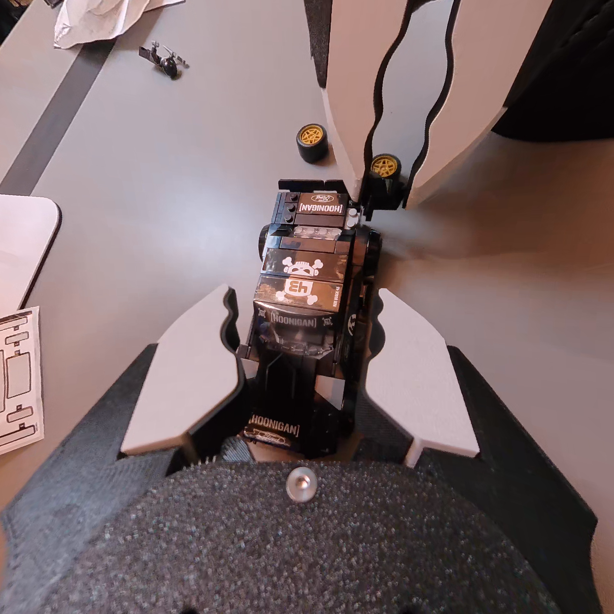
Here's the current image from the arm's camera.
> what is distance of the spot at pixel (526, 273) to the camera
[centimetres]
16.0 cm.
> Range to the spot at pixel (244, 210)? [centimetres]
20.8 cm.
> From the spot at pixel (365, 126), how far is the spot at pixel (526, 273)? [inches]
5.2 in.
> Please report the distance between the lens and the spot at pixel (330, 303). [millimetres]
133 mm.
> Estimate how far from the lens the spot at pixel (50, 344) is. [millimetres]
207 mm.
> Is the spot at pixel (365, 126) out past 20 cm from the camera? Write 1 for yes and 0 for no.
0
